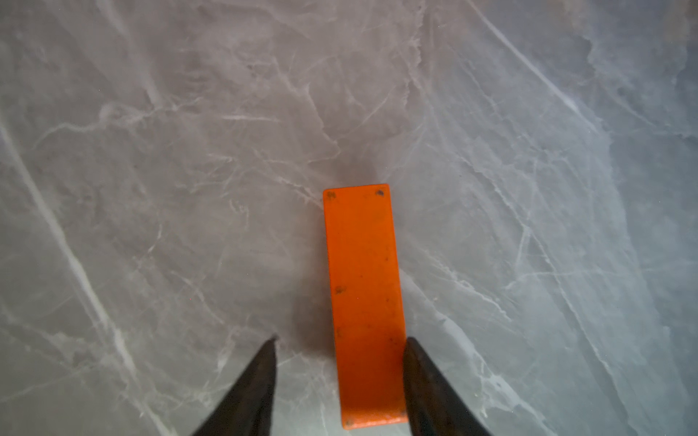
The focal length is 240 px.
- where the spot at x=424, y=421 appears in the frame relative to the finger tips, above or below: below
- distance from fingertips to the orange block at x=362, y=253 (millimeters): 37
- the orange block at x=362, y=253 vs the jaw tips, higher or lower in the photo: higher
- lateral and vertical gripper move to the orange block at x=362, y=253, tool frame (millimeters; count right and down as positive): 9, -28
